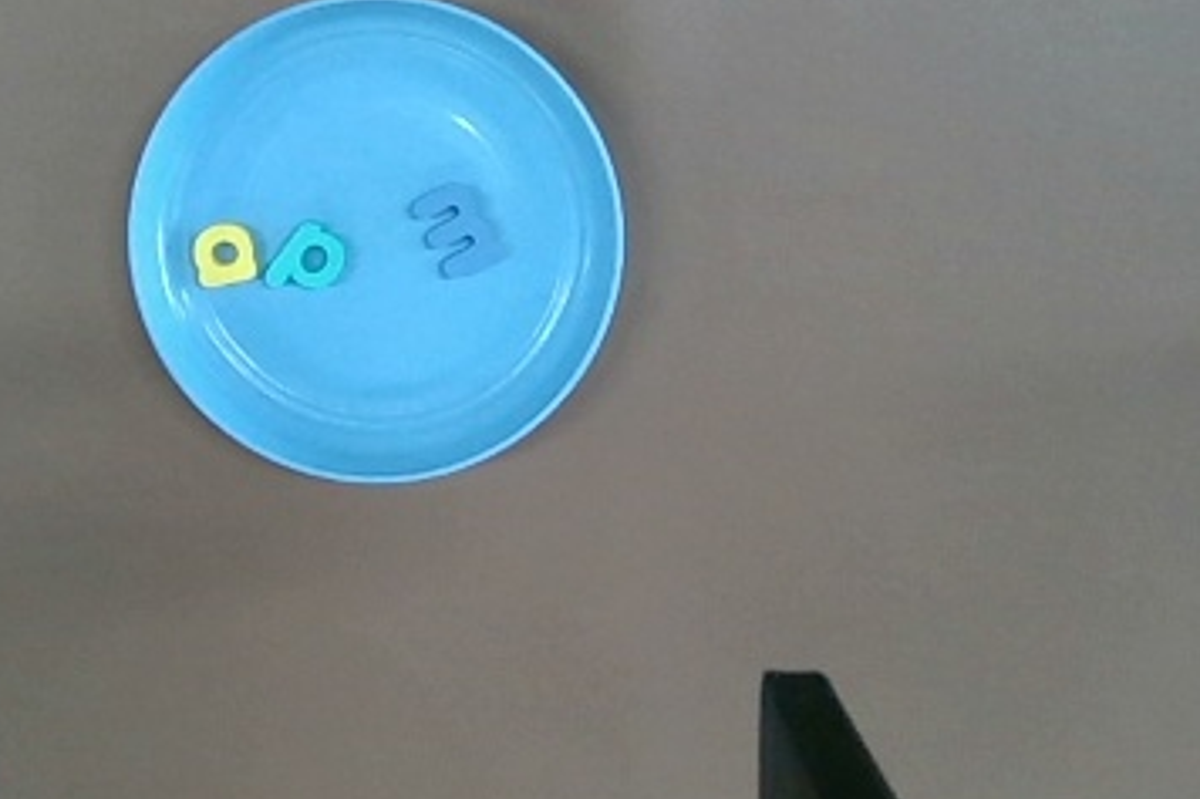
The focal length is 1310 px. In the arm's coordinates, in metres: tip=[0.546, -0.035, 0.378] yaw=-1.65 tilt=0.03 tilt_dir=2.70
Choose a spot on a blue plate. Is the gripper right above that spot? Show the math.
Blue plate: at (402, 308)
Where the gripper would land: (449, 249)
Offset right in the image ≈ -0.019 m
Offset up in the image ≈ -0.025 m
Image right, in the arm's axes = (cos(yaw), sin(yaw)) = (cos(-1.65), sin(-1.65)) = (-0.079, -0.997)
Image up, in the arm's axes = (-sin(yaw), cos(yaw)) = (0.997, -0.079)
Move = offset right × image right + offset up × image up = -0.019 × (-0.079, -0.997) + (-0.025) × (0.997, -0.079) = (-0.023, 0.021) m
New position = tip + move = (0.546, -0.035) + (-0.023, 0.021) = (0.523, -0.014) m
Length of the move = √((-0.023)² + 0.021²) = 0.031 m
Lined up (within 0.02 m)? 0.031 ≥ 0.02, so no
